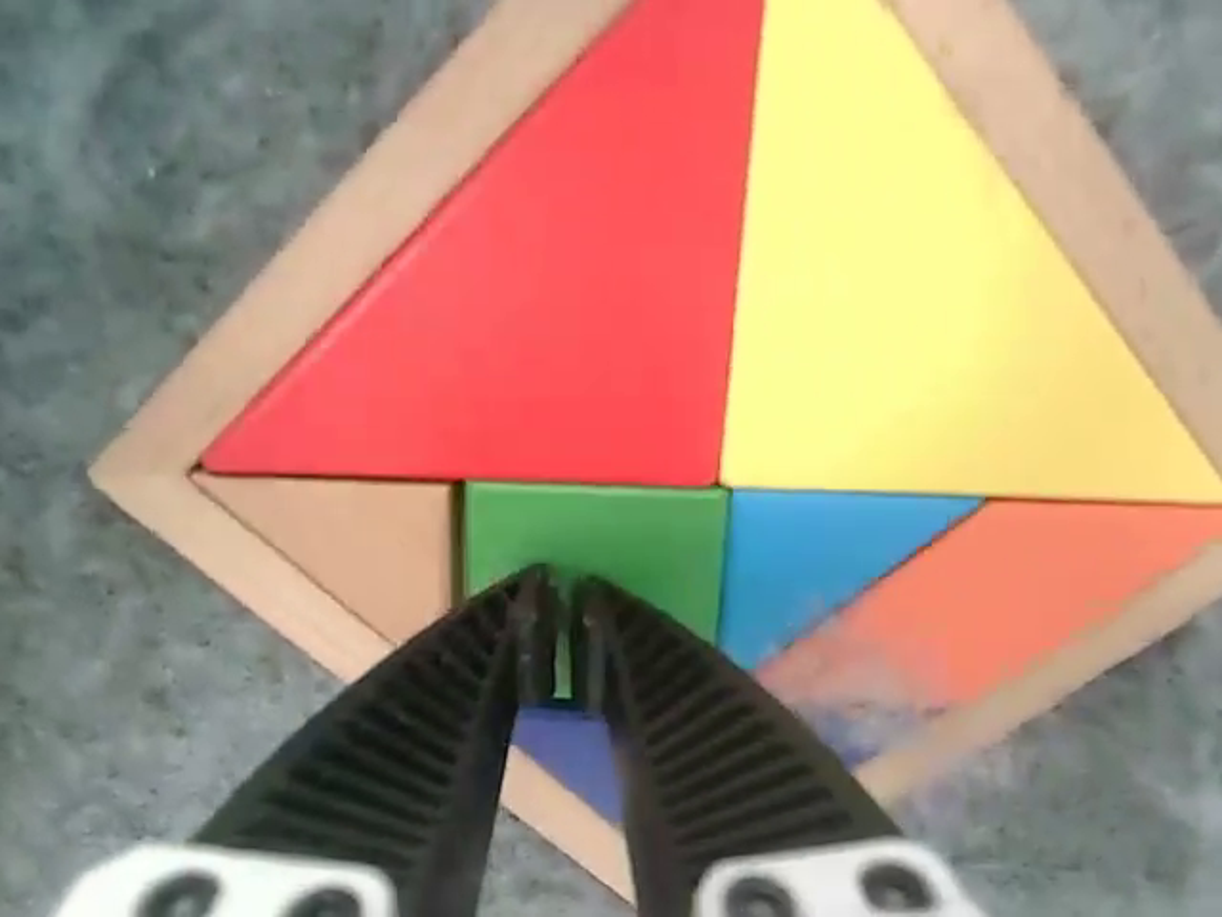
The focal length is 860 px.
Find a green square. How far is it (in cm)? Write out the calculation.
Position in the image: (655, 539)
Edge pixels: (464, 545), (721, 565)
Apparent span = sqrt((721 - 464)**2 + (565 - 545)**2) = 258 px
True span ~ 3.6 cm
Distance from the camera = focal length * true span / apparent span = 860 * 3.6 / 258 = 12.0 cm
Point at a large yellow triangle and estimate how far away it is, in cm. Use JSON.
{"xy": [927, 348], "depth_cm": 10.7}
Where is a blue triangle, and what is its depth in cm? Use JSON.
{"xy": [804, 549], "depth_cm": 11.9}
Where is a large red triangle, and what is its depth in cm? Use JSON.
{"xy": [541, 339], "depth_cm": 10.5}
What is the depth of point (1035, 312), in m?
0.105
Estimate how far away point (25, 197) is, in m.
0.108
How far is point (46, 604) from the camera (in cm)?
13.2
